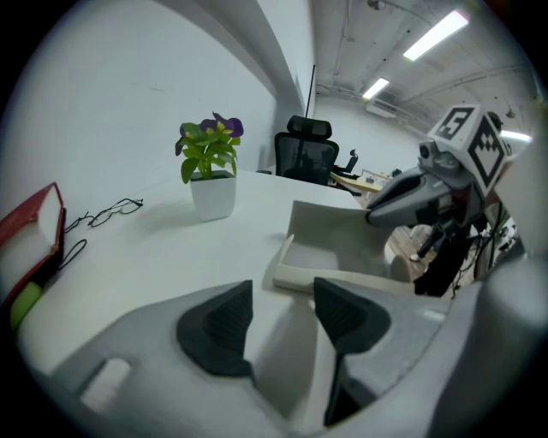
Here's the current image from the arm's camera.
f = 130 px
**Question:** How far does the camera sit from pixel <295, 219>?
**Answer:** 173 mm

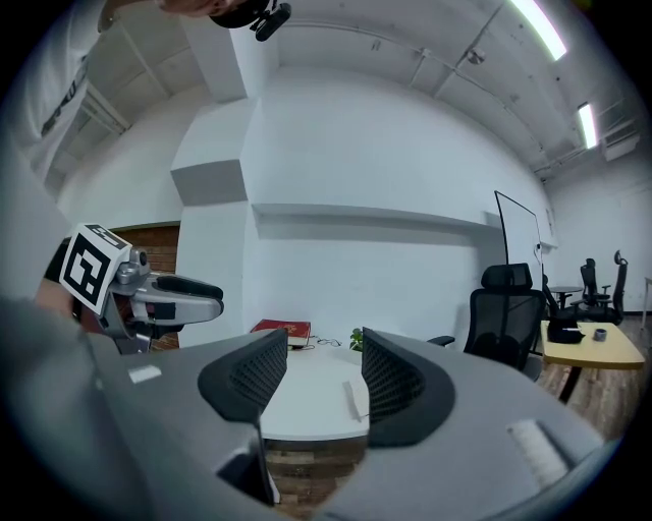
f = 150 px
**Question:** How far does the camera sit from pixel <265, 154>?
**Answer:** 728 mm

